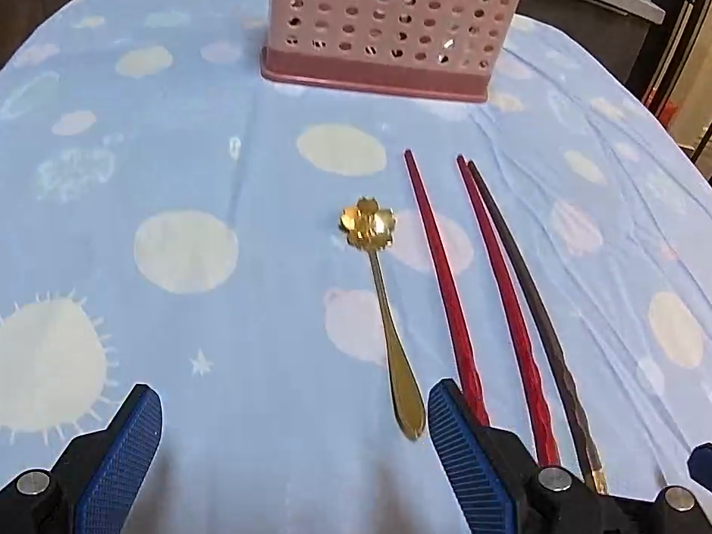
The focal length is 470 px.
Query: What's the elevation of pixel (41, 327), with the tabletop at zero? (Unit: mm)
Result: 0
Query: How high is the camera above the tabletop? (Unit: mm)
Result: 165
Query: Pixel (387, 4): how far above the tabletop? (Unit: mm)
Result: 68
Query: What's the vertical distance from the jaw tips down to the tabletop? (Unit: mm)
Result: 42
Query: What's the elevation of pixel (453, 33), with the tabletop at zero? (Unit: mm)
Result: 54
